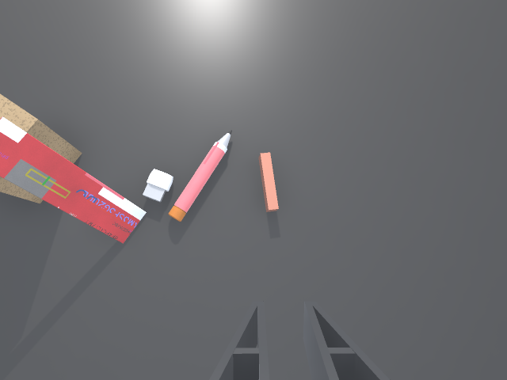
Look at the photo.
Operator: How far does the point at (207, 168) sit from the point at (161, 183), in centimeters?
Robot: 5.5 cm
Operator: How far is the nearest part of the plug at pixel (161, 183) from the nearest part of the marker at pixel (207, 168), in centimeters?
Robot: 1.4 cm
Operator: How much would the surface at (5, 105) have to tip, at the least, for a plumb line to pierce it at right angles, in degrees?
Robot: 0°
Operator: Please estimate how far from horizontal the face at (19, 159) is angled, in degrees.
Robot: 45°
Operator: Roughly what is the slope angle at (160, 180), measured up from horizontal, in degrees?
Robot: 1°
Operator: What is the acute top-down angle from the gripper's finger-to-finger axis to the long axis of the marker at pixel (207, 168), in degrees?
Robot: 59°
